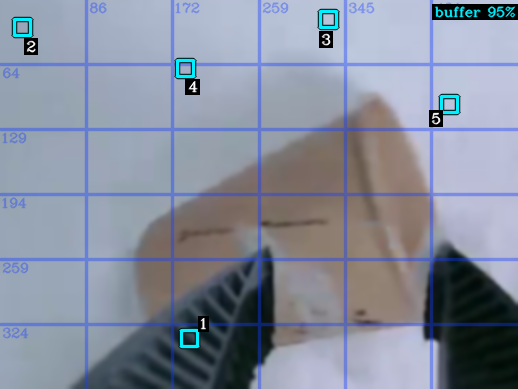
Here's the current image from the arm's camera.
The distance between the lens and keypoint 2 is 236 mm.
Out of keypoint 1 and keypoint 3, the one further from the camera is keypoint 3.
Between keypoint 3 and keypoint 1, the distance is 143 mm.
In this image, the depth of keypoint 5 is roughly 215 mm.
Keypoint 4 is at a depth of 228 mm.
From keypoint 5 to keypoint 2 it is 157 mm.
